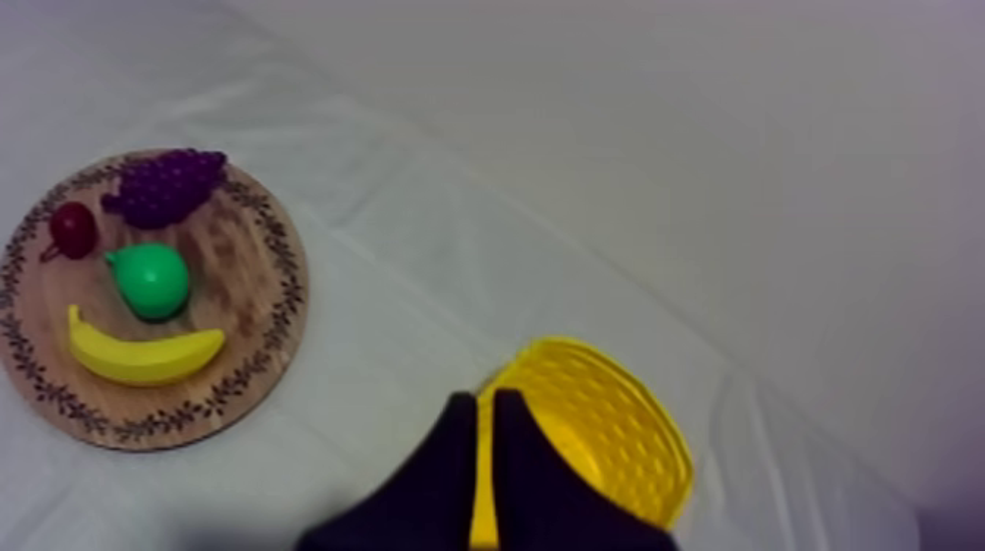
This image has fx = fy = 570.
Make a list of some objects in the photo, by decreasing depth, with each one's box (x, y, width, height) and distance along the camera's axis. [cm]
- yellow plastic basket: [471, 337, 222, 211]; 49.2 cm
- round wooden plate: [0, 151, 308, 299]; 48.1 cm
- purple grape bunch: [101, 149, 125, 81]; 43.6 cm
- red toy fruit: [40, 202, 58, 60]; 39.2 cm
- green toy fruit: [106, 243, 83, 78]; 39.0 cm
- yellow banana: [67, 305, 157, 80]; 37.5 cm

